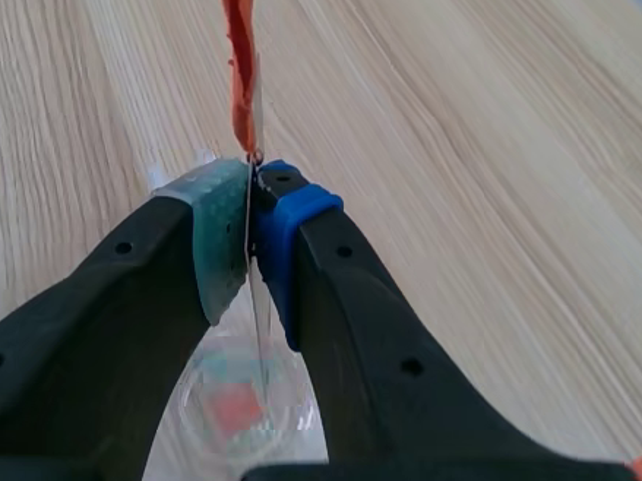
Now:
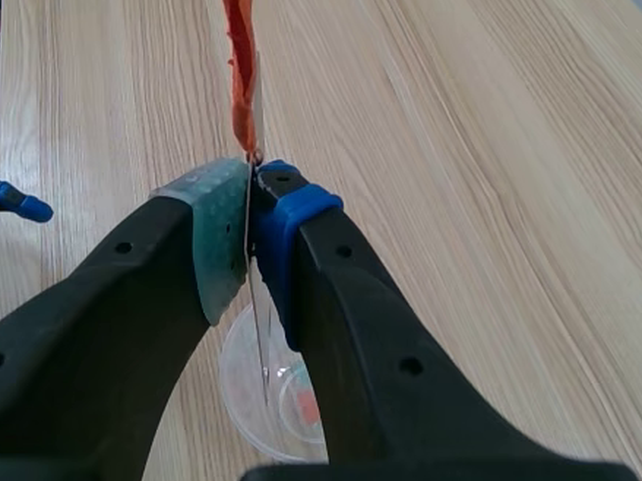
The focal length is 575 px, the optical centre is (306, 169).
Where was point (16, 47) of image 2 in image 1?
out of view
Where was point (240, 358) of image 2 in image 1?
hidden
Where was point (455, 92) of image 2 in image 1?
[377, 14]
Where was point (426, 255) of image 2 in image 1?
[364, 199]
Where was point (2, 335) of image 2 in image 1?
on the gripper
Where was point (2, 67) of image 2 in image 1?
out of view
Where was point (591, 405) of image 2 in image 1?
[585, 363]
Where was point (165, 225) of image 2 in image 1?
on the gripper
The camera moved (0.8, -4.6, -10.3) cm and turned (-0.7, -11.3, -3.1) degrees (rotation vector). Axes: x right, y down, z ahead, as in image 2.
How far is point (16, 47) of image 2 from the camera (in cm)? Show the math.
In image 1: out of view, so can't triangulate
Depth by eye ≈ 55.6 cm
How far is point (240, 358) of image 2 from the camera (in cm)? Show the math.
In image 1: hidden, so can't triangulate
Depth by eye ≈ 38.2 cm
